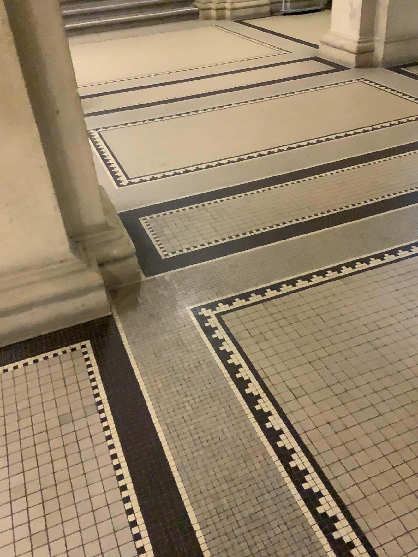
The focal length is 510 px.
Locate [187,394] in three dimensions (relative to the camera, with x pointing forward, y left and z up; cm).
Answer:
(182, 8, -42)

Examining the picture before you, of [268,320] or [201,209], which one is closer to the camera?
[268,320]

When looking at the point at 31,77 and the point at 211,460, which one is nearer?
the point at 211,460

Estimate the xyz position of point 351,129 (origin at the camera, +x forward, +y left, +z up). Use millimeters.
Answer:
(3860, -1096, 1152)

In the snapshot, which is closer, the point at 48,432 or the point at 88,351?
the point at 48,432

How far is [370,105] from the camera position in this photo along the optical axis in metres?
4.30

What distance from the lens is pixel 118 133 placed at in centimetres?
410

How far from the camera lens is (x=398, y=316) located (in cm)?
207

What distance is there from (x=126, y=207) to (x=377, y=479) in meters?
2.13

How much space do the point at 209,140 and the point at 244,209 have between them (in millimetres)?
1132

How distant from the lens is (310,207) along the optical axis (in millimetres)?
2914

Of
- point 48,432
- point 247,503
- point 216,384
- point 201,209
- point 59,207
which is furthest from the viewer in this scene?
point 201,209

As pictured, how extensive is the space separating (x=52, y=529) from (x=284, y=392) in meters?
0.85

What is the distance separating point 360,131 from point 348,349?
2406 mm

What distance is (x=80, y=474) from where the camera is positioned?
1586mm

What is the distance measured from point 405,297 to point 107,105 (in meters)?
3.61

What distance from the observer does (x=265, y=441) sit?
164 cm

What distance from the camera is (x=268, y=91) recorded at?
4.83 metres

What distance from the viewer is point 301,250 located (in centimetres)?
256

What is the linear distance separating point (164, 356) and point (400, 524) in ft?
3.25

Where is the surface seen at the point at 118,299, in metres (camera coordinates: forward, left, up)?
(2.31, 0.41, -0.10)

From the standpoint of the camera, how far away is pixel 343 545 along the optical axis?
1.35 meters

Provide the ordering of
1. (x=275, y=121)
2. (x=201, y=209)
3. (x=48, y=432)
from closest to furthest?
(x=48, y=432), (x=201, y=209), (x=275, y=121)
